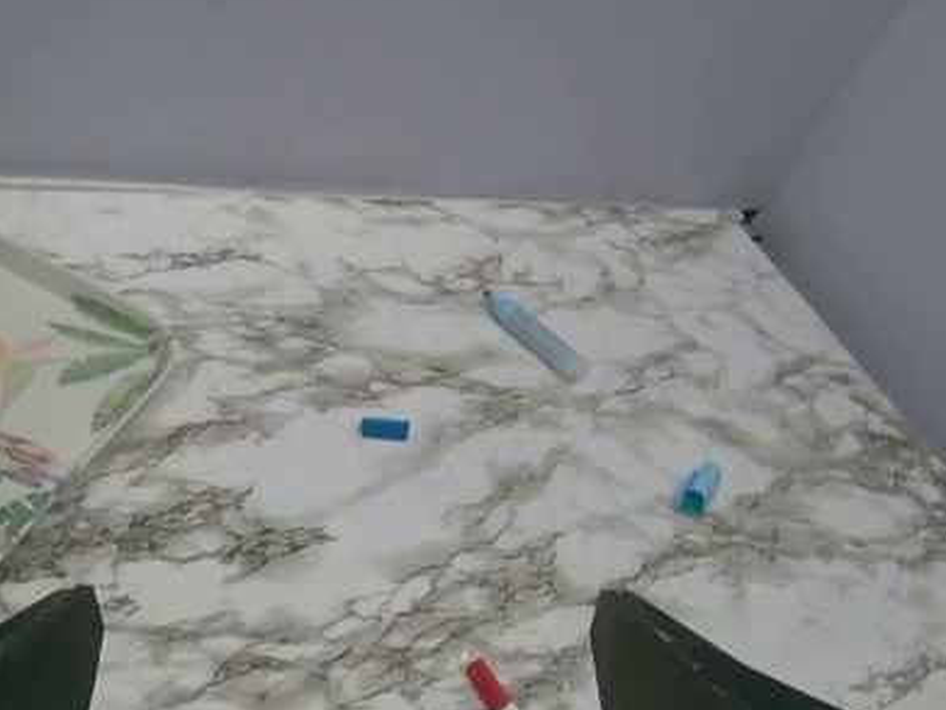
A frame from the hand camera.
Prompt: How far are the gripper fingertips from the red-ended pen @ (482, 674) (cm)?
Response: 38.5

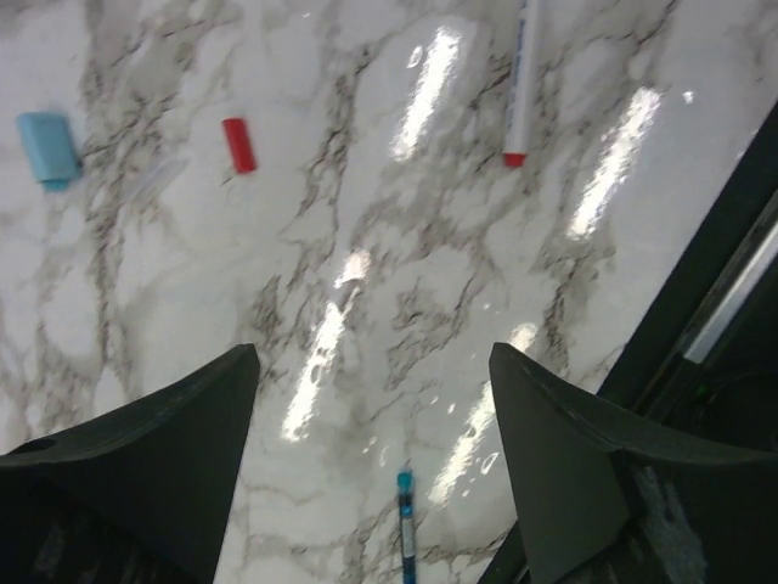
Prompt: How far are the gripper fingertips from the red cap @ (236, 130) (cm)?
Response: 19.0

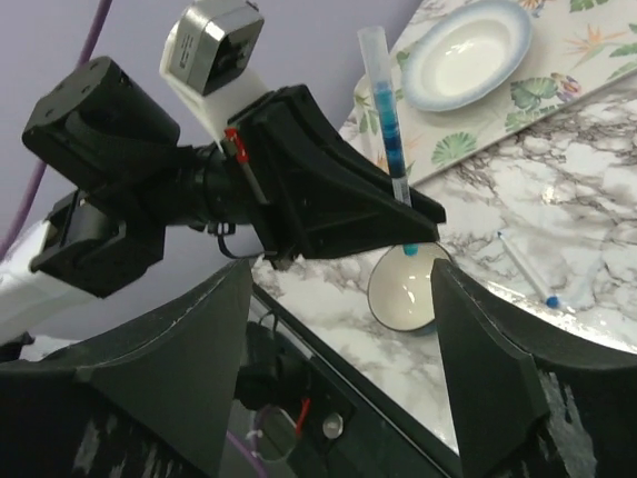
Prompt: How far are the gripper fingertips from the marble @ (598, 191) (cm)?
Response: 43.7

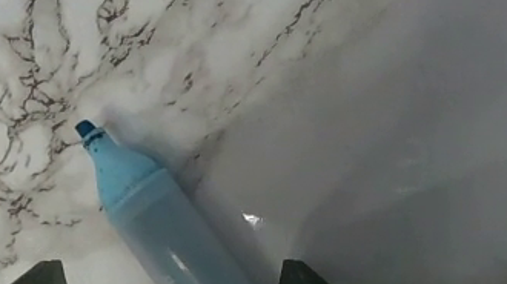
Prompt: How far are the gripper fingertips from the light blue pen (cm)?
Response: 1.2

